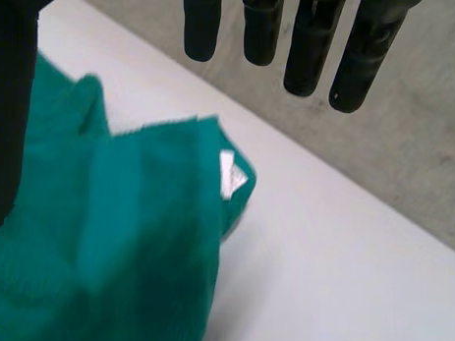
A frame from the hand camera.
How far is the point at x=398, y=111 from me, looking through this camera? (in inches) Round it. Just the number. 24
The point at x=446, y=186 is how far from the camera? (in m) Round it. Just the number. 0.61
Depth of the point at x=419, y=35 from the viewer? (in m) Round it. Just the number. 0.58
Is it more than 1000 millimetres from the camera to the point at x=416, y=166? No
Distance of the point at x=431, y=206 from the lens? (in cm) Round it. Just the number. 62
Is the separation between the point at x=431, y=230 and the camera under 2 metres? Yes
